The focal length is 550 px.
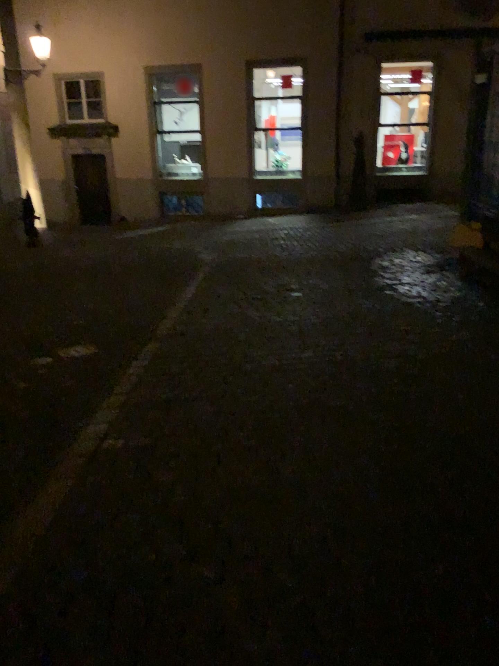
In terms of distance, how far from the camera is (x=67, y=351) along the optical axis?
15.7 feet

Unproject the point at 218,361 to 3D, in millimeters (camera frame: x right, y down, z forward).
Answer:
(-239, 286, 4402)

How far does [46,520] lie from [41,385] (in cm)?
178

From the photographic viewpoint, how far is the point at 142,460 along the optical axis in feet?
9.63

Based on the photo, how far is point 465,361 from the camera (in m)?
3.98

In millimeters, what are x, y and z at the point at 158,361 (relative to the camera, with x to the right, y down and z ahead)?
(-732, 293, 4508)

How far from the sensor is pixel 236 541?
87.6 inches

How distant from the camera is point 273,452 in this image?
2.91 m

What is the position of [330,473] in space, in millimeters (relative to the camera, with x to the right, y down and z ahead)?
(393, 710, 2660)

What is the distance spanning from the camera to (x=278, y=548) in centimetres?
216

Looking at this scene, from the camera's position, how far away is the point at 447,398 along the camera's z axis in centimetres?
341

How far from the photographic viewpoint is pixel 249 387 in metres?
3.83

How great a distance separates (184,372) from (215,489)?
1.71 metres

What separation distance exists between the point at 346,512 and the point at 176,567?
29.5 inches

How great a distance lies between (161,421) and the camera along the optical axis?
3.41 meters
